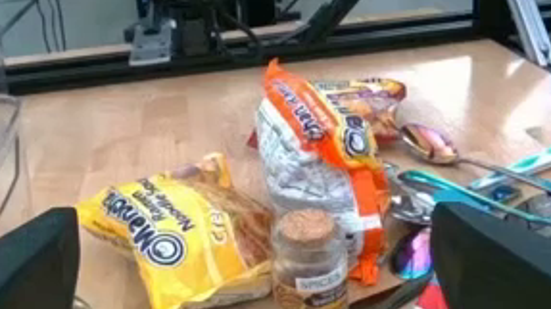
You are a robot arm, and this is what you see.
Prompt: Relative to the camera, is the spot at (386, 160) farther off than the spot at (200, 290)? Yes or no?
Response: Yes

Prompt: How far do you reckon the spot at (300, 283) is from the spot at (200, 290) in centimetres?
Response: 5.3

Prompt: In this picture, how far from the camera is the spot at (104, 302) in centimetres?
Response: 37.7

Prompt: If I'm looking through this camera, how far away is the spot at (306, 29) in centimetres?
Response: 75.6

